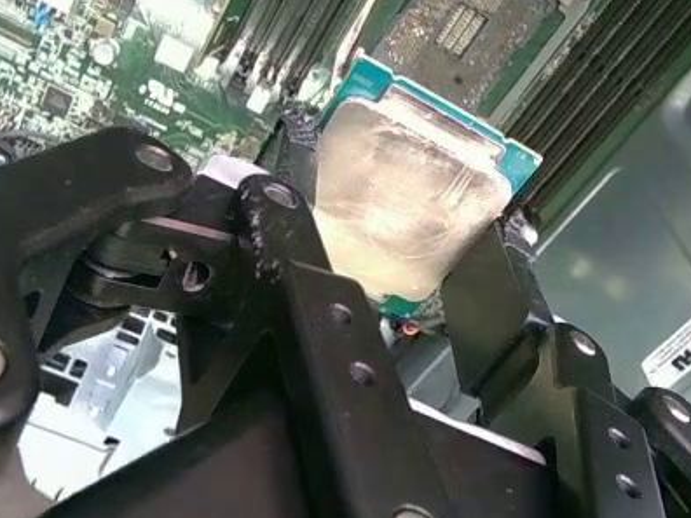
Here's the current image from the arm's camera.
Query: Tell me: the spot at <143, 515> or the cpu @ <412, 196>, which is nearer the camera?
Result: The spot at <143, 515>
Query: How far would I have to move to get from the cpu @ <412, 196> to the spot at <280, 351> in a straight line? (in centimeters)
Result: 6.9 centimeters
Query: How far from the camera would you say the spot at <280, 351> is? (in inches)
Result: 3.3 inches
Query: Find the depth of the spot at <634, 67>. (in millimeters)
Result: 279 millimeters
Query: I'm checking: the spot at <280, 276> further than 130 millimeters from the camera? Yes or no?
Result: No
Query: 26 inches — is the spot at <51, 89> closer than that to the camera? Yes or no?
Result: Yes
